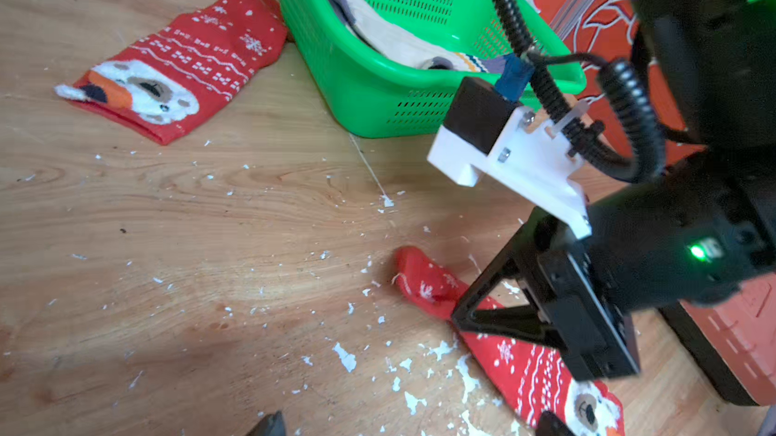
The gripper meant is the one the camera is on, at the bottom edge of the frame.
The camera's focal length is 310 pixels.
The distance between the lens and the green basket at [387, 100] is 26.5 cm.
The sideways and vertical offset from the gripper's axis to the green basket at [387, 100] is 1.5 cm left and 7.6 cm up.
